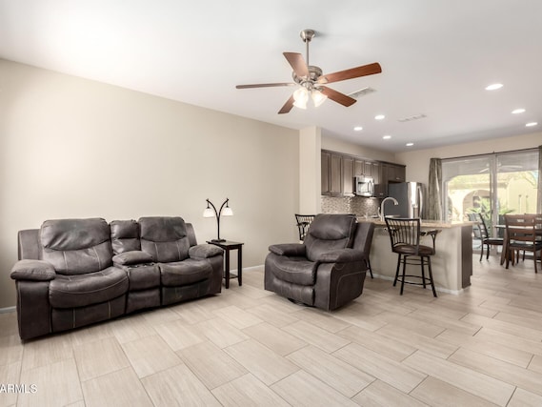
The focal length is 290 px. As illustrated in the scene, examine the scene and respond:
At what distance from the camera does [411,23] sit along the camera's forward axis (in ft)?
8.02

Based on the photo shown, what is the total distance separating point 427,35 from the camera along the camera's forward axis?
103 inches

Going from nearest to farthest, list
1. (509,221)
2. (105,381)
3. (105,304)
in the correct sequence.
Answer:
1. (105,381)
2. (105,304)
3. (509,221)

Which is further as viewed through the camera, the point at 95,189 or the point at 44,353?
the point at 95,189

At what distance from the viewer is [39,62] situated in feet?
10.5

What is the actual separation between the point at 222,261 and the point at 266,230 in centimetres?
184

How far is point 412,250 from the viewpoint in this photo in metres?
3.59

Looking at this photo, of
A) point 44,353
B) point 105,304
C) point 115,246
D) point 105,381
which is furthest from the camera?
point 115,246

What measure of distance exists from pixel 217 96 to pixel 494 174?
6572mm

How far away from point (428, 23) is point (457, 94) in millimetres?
1979

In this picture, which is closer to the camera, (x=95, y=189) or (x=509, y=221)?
(x=95, y=189)

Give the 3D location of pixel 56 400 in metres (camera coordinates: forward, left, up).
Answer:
(1.71, 1.25, -1.15)

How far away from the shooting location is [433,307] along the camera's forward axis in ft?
10.6

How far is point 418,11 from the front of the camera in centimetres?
230

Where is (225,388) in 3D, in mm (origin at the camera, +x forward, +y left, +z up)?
(1823, 287, -1160)

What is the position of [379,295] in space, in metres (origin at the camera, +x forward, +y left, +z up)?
(3.68, -1.38, -1.16)

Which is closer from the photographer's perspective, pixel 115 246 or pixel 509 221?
pixel 115 246

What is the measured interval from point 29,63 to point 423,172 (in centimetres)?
824

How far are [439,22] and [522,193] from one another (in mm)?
5860

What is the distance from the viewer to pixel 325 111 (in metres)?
4.72

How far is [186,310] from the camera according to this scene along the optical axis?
317 centimetres

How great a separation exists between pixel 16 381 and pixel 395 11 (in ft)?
12.4

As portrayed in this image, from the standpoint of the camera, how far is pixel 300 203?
591cm
